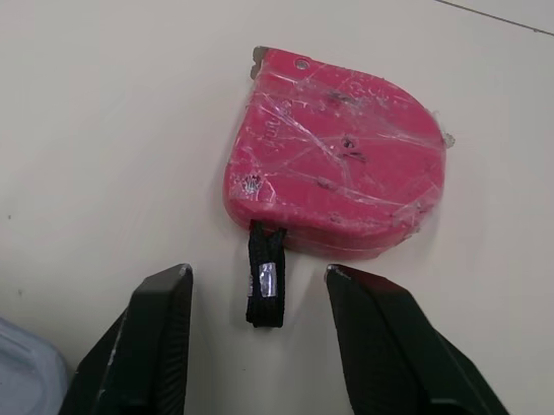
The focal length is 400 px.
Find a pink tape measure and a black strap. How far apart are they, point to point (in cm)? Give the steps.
Pink tape measure: at (337, 152), depth ≈ 10.6 cm
Black strap: at (264, 274), depth ≈ 9.8 cm
Difference across the image ≈ 3.8 cm
Depth difference = 10.6 - 9.8 = 0.8 cm
Total distance = sqrt(difference across the image^2 + depth difference^2) = sqrt(3.8^2 + 0.8^2) = 3.9 cm
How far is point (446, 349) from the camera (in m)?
0.067
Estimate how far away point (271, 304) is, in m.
0.097
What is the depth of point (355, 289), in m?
0.093
